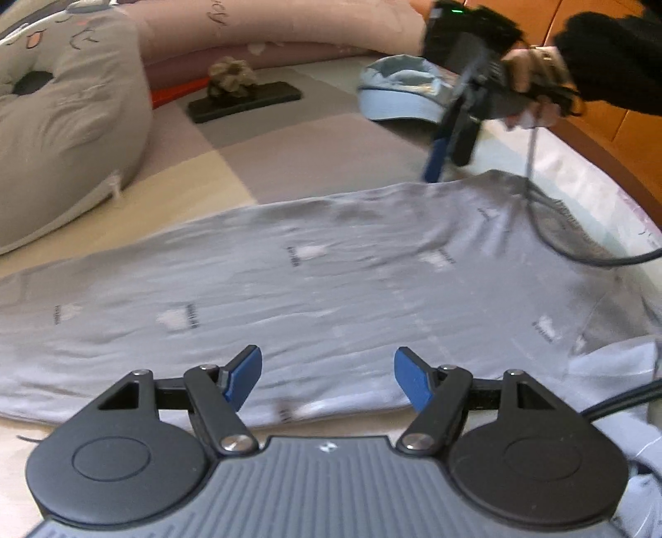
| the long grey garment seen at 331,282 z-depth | 21 cm. |
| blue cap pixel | 396,94 |
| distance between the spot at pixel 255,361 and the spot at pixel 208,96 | 40 cm. |
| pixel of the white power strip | Not in the image. |
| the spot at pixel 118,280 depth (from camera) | 19 cm. |
